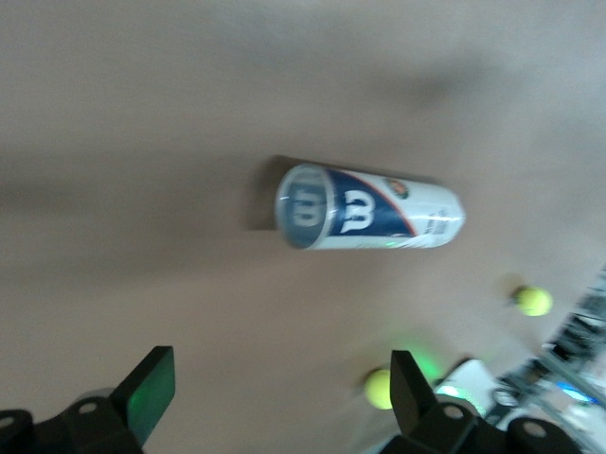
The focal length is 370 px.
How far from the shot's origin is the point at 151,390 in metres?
0.13

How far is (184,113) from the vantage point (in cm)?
26.4

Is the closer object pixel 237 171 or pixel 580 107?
pixel 237 171

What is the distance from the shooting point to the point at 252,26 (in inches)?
10.14

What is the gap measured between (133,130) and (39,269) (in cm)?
12.4

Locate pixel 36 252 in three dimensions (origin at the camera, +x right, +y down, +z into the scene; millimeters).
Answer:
(-191, 15, 258)

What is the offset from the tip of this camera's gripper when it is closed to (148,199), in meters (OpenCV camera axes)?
(-0.111, -0.087, 0.117)

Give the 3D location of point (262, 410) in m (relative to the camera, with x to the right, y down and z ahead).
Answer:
(-0.063, 0.260, 0.530)

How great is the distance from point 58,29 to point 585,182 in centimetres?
89.8

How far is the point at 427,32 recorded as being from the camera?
1.124 ft

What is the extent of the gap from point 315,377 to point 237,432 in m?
0.14

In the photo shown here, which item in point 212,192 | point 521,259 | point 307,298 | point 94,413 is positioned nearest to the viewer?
point 94,413

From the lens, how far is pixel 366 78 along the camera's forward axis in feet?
1.09

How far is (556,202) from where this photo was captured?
0.72 m

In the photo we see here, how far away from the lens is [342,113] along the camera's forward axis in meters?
0.34

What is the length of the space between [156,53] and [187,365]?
31.1cm

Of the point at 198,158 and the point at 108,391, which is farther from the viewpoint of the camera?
the point at 108,391

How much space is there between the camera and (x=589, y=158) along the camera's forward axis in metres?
0.70

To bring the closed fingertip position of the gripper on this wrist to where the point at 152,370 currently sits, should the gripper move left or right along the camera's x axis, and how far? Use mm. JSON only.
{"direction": "left", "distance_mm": 44}

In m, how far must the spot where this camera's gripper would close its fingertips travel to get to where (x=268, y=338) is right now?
0.30

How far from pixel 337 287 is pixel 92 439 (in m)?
0.40

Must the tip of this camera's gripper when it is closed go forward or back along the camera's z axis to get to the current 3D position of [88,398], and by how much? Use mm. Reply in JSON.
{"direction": "back", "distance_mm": 56}

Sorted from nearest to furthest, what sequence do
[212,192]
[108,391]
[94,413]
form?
[94,413] < [212,192] < [108,391]

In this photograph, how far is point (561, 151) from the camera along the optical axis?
0.62 meters

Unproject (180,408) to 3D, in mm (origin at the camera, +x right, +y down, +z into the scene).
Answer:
(-148, 210, 431)

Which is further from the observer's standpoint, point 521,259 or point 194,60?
point 521,259

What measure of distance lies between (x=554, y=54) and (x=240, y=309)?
0.50 meters
